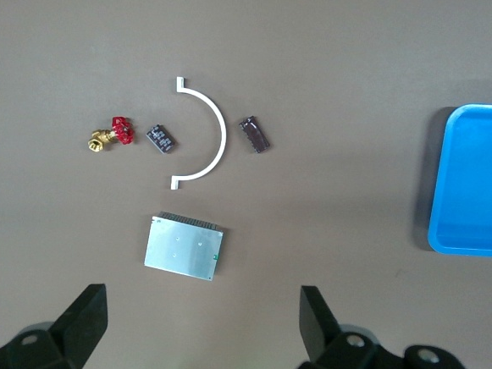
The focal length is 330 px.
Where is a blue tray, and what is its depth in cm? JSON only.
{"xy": [461, 218], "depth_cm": 60.1}
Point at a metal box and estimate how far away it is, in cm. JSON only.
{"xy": [184, 244], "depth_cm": 59.5}
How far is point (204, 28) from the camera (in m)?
0.562
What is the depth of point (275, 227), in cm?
62.2
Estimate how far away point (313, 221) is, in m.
0.617
